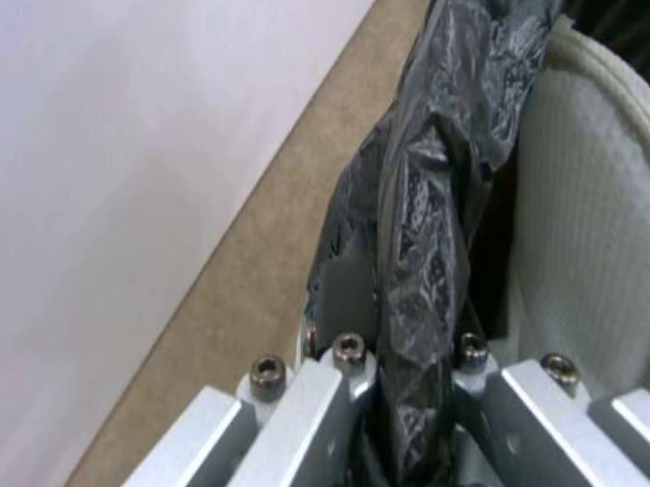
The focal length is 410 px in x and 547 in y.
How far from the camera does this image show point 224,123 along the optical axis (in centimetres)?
47.8

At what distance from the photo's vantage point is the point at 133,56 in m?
0.326

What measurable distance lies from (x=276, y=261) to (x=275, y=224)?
0.156 feet

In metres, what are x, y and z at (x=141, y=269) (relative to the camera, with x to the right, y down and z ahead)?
(-0.193, 0.021, 0.440)

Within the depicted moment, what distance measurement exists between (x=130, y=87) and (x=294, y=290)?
0.983 ft

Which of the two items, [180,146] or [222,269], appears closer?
[180,146]

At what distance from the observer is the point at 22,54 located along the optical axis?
0.250 metres

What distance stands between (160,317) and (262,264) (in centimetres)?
14.5

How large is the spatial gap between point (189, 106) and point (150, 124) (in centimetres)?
5.0

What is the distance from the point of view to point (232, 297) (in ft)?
1.837

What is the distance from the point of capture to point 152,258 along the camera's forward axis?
45.1cm

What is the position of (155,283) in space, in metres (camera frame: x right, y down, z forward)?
(-0.190, 0.034, 0.470)

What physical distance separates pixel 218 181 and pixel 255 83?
10.1 centimetres

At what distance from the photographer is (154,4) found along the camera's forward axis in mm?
324

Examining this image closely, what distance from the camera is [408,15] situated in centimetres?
83.4

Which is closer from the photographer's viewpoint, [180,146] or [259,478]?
[259,478]

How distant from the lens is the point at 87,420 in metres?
0.444

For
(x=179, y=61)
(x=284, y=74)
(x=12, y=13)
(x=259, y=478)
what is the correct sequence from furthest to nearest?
1. (x=284, y=74)
2. (x=179, y=61)
3. (x=12, y=13)
4. (x=259, y=478)

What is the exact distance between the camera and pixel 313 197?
639 millimetres

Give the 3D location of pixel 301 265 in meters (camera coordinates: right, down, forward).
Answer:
(-0.033, 0.024, 0.586)

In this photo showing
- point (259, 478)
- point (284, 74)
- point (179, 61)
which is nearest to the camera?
point (259, 478)

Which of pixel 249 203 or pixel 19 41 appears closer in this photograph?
pixel 19 41

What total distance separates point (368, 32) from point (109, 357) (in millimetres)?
624
